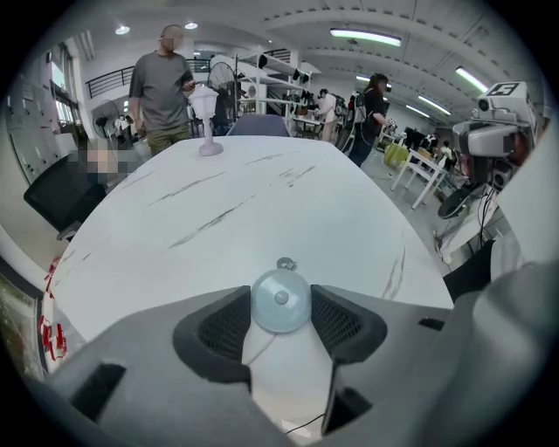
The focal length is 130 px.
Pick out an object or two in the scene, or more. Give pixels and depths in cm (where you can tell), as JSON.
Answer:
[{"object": "person", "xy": [161, 88]}, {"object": "black chair", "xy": [57, 196]}, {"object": "small round pale-blue tape measure", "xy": [280, 300], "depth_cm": 9.3}]

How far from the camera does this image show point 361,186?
0.864 feet

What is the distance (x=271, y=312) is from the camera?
90 mm

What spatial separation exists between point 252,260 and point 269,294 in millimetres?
44

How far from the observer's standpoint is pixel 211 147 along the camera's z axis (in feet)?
1.083

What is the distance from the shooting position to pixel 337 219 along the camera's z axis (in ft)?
0.598

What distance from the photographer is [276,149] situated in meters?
0.381

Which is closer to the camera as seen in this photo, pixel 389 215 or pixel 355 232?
pixel 355 232

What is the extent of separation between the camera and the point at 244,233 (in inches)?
6.09

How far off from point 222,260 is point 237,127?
0.894 m

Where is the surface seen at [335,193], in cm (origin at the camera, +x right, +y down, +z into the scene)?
(10.5, -5.4, 23.1)

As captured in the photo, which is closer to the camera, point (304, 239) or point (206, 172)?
point (304, 239)

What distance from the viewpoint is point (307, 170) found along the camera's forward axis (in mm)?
288

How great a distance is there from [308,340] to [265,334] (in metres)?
0.035

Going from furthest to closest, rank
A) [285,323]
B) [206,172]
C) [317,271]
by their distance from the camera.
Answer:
[206,172]
[317,271]
[285,323]

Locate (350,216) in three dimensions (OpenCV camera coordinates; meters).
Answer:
(0.111, -0.008, 0.189)

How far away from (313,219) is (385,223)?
131 mm

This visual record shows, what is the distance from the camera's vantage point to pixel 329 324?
6.8cm
